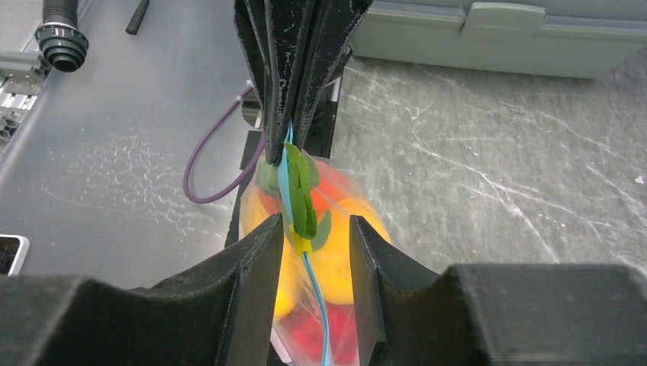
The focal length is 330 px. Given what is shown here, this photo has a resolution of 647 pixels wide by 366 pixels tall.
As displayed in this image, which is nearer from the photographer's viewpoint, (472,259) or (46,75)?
(472,259)

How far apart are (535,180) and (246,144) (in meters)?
0.416

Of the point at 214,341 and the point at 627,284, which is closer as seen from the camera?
the point at 627,284

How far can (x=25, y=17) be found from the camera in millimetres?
627

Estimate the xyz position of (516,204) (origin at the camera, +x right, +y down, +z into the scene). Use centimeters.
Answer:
(25.4, 3.2, 44.8)

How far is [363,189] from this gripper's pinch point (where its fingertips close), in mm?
321

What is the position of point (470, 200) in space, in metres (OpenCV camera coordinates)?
(0.194, 0.026, 0.453)

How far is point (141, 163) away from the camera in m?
0.492

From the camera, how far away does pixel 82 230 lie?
0.456 m

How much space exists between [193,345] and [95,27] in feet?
2.475

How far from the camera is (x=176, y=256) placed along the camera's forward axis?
1.432ft

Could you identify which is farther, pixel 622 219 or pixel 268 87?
pixel 622 219

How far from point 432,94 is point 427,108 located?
0.028 m

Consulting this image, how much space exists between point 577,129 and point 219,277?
57.9 cm

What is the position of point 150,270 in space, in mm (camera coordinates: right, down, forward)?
(-234, 116, 431)

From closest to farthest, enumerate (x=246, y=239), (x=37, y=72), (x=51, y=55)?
(x=246, y=239) → (x=51, y=55) → (x=37, y=72)

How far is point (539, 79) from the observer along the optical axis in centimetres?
52.4

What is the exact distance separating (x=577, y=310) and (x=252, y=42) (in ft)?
0.541

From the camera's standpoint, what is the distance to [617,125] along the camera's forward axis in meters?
0.488

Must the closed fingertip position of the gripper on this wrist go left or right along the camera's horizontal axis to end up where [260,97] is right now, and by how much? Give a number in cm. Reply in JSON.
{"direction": "left", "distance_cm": 2.8}

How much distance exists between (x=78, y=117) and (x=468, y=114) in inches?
24.34

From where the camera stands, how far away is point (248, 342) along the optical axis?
85 millimetres

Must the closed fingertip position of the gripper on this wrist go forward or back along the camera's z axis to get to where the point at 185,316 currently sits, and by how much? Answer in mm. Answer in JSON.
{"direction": "back", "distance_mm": 99}

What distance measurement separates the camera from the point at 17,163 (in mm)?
503

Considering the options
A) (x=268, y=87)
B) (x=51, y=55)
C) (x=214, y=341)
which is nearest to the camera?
(x=214, y=341)

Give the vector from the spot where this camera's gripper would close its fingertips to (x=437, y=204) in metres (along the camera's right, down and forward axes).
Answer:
(0.154, 0.013, 0.304)

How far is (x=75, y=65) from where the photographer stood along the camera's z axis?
543 millimetres
